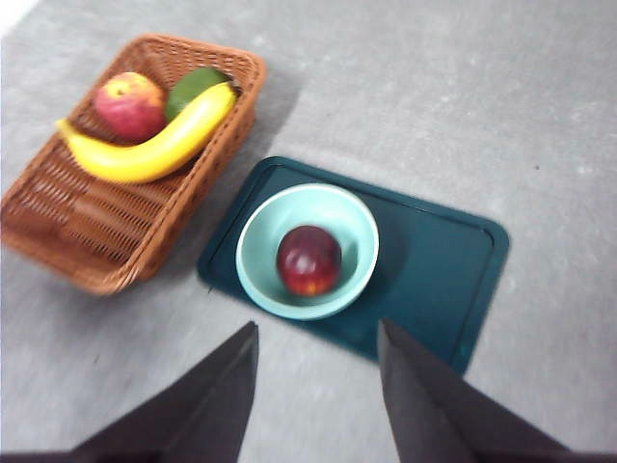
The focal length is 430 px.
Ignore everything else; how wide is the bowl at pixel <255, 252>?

0.119m

